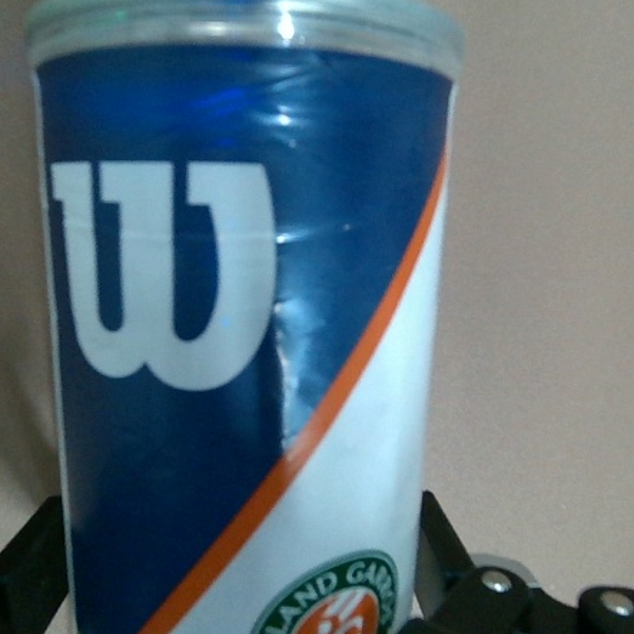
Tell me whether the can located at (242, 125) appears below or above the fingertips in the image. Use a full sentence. The can located at (242, 125) appears above the fingertips in the image.
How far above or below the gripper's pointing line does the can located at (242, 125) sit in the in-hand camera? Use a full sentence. In the tool frame, the up-or-down offset from the tool line to the can is 3.8 inches up.
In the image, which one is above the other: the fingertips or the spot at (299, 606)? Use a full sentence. In the image, the fingertips are above the spot at (299, 606).
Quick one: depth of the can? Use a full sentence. The depth of the can is 3.3 inches.
